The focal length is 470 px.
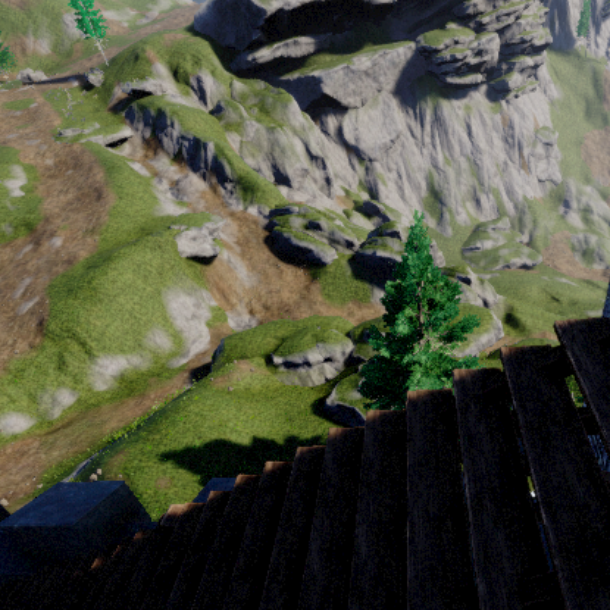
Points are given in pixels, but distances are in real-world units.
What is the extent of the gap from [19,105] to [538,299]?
225ft

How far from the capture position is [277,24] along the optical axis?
6711 centimetres

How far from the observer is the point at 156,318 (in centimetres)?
3739

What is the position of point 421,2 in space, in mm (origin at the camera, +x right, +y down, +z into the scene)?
(17499, -43652, 74038)

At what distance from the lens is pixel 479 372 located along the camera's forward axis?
10.5 feet

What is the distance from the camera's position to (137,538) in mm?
5198

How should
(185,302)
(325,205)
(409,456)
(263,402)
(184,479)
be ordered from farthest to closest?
1. (325,205)
2. (185,302)
3. (263,402)
4. (184,479)
5. (409,456)

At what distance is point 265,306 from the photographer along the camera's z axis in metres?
42.6

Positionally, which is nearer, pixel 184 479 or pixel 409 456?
pixel 409 456

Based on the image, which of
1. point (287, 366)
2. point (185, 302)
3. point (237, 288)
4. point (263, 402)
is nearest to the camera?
point (263, 402)

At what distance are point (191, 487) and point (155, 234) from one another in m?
23.9

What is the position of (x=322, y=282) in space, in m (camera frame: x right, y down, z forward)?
(1.77, -1.77, 43.42)

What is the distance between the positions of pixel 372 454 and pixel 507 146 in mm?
84937

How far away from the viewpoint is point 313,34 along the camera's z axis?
71.2 metres

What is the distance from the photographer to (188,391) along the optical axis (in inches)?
1114

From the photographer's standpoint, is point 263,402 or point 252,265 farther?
point 252,265

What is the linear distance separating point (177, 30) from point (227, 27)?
8516 millimetres

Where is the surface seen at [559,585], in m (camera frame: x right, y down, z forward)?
(1.07, 1.18, 1.74)

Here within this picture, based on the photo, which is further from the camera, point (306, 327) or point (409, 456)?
point (306, 327)

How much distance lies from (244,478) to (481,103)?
280 feet

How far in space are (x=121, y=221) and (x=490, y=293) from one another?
33114 millimetres

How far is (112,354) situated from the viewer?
3494cm

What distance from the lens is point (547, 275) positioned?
6586 centimetres
